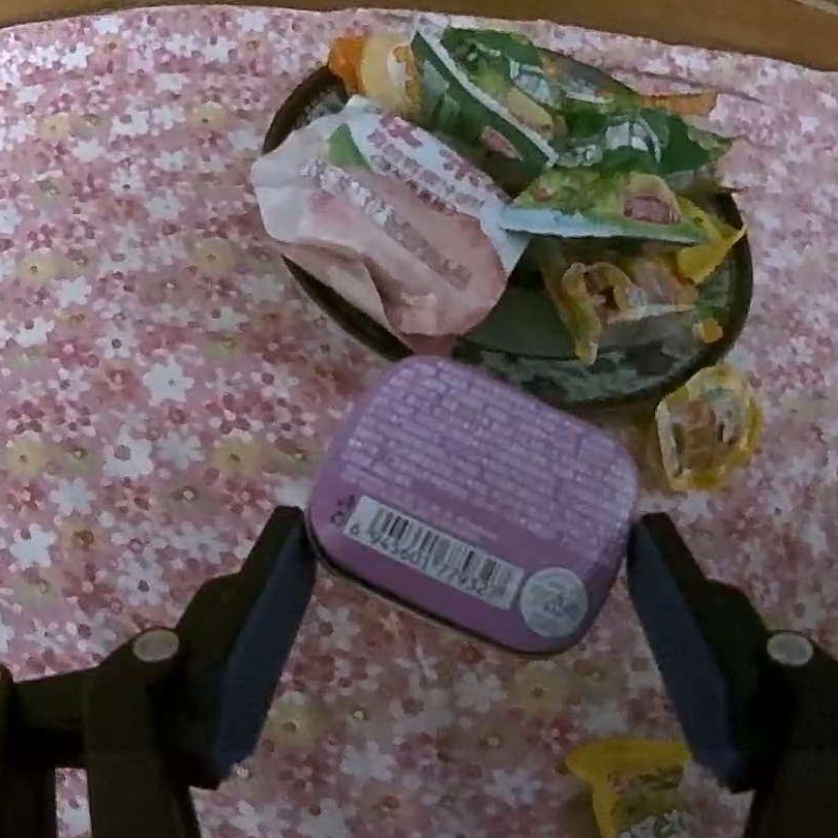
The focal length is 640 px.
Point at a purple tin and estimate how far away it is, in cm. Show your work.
Location: (484, 508)
Endpoints: (334, 437), (618, 570)
Apparent span = sqrt((618 - 334)^2 + (570 - 437)^2) = 314 px
Actual span: about 5.7 cm
Distance = focal length * actual span / apparent span = 640 * 5.7 / 314 = 11.6 cm
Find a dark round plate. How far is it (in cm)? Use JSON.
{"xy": [519, 345], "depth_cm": 19.0}
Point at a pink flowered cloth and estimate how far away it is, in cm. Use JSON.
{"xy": [2, 372], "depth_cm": 15.0}
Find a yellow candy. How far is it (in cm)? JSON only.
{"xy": [634, 779], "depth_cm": 12.0}
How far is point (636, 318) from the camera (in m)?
0.18
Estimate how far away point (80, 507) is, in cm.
13.7
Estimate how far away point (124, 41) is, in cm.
20.7
